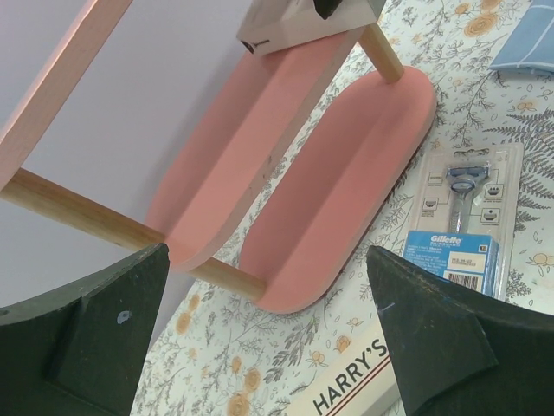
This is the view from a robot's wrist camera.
the surface at 476,323 vs the surface at 149,378, which is further away
a. the surface at 476,323
b. the surface at 149,378
b
the surface at 312,219 vs the surface at 413,370, which is further away
a. the surface at 413,370
b. the surface at 312,219
b
the surface at 259,199 vs the surface at 292,398, which is further away
a. the surface at 292,398
b. the surface at 259,199
b
What's the 3D distance the surface at 292,398 to the surface at 387,135?
a. 34.7 centimeters
b. 139.6 centimeters
c. 55.2 centimeters
d. 87.8 centimeters
a
How far is the surface at 259,199 from the surface at 476,323?
a. 77.4 centimeters
b. 54.9 centimeters
b
what depth is the surface at 387,135 at
a. 44.3 centimeters
b. 22.4 centimeters
a
Between the surface at 149,378 and the surface at 413,370, how far is it?
a. 60.7 centimeters
b. 22.6 centimeters
c. 37.0 centimeters
a
